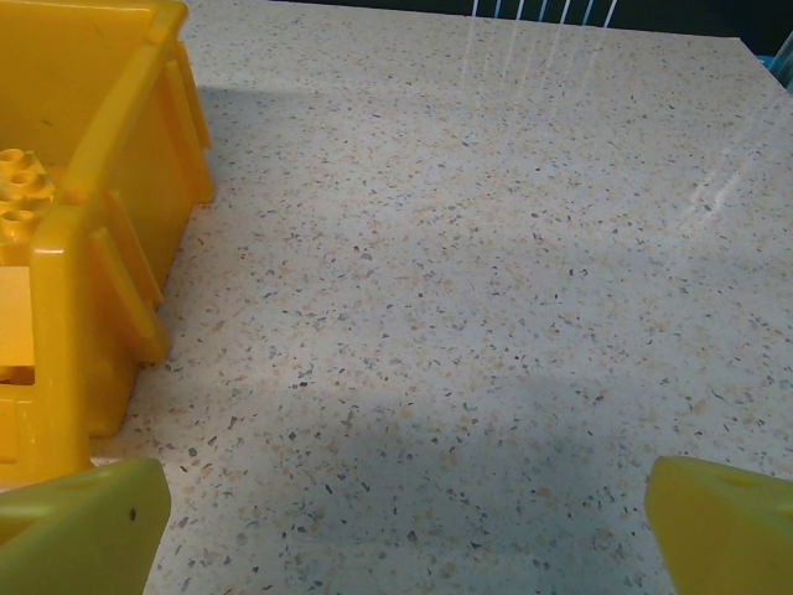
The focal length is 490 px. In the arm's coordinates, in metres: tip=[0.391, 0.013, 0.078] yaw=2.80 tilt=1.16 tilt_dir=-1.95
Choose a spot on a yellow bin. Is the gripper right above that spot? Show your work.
Yellow bin: at (113, 248)
Spot straight below the gripper: (387, 564)
Offset right in the image ≈ -0.079 m
Offset up in the image ≈ 0.064 m
Image right, in the arm's axes = (cos(yaw), sin(yaw)) = (cos(2.80), sin(2.80)) = (-0.942, 0.335)
Image up, in the arm's axes = (-sin(yaw), cos(yaw)) = (-0.335, -0.942)
Move = offset right * image right + offset up * image up = -0.079 * (-0.942, 0.335) + 0.064 * (-0.335, -0.942) = (0.053, -0.087) m
Goal = tip + move = (0.391, 0.013) + (0.053, -0.087) = (0.444, -0.074) m
Distance to move = sqrt(0.053^2 + (-0.087)^2) = 0.102 m
Lined up (within 0.02 m)? 0.102 >= 0.02, so no
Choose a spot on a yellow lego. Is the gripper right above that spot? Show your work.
Yellow lego: at (19, 186)
Spot straight below the gripper: (387, 564)
Offset right in the image ≈ -0.134 m
Offset up in the image ≈ 0.109 m
Image right, in the arm's axes = (cos(yaw), sin(yaw)) = (cos(2.80), sin(2.80)) = (-0.942, 0.335)
Image up, in the arm's axes = (-sin(yaw), cos(yaw)) = (-0.335, -0.942)
Move = offset right * image right + offset up * image up = -0.134 * (-0.942, 0.335) + 0.109 * (-0.335, -0.942) = (0.090, -0.148) m
Goal = tip + move = (0.391, 0.013) + (0.090, -0.148) = (0.481, -0.135) m
Distance to move = sqrt(0.090^2 + (-0.148)^2) = 0.173 m
Lined up (within 0.02 m)? 0.173 >= 0.02, so no
